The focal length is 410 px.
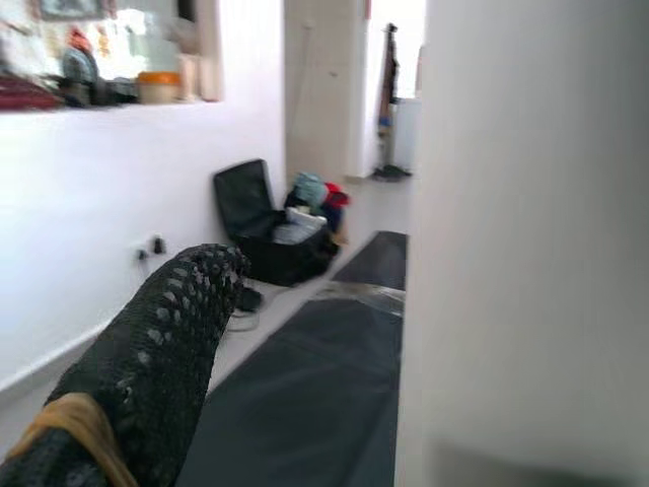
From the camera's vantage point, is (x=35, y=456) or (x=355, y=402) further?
(x=355, y=402)

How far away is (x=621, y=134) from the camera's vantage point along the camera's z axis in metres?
0.060

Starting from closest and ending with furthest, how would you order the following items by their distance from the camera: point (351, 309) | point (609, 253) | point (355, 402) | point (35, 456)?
point (35, 456)
point (609, 253)
point (355, 402)
point (351, 309)

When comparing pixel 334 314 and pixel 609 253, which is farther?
pixel 334 314

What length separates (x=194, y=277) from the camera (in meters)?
0.082

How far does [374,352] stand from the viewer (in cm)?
41.1

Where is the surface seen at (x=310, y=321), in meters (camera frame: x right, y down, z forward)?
(-0.018, 0.091, 0.459)

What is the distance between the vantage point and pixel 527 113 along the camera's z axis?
2.53 inches

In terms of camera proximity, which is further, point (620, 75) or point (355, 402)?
point (355, 402)

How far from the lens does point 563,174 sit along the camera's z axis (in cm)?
6.4

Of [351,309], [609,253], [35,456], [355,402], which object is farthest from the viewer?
[351,309]

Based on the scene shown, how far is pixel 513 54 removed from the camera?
6.5 centimetres

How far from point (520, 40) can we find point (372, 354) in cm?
37.3

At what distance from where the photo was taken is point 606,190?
0.208 ft

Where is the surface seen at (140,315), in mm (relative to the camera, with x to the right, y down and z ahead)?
(-33, 13, 71)

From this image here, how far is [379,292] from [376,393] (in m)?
0.175

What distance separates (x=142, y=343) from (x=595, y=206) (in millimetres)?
85

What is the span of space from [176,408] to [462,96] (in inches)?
2.79

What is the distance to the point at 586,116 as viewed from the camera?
0.200ft

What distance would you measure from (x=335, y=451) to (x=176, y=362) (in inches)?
10.93

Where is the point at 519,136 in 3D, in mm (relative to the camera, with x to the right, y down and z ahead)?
(31, -17, 65)

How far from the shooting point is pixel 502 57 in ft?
0.216
